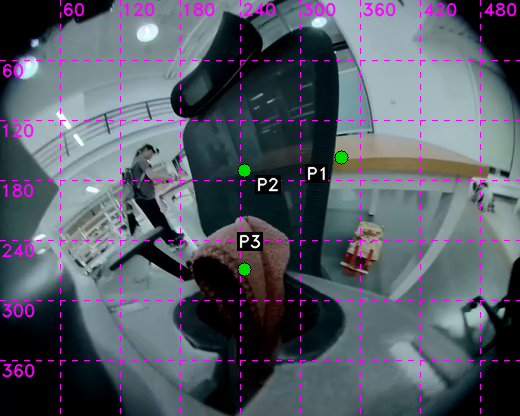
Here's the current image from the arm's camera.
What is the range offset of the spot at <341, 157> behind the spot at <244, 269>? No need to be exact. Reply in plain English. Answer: From the viewpoint, the spot at <341, 157> is farther than the spot at <244, 269> by approximately 135 millimetres.
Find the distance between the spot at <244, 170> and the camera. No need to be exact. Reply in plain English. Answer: The distance between the camera and the spot at <244, 170> comes out to 242 millimetres.
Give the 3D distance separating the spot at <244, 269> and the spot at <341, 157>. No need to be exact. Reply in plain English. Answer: The vector from the spot at <244, 269> to the spot at <341, 157> has a length of 261 millimetres.
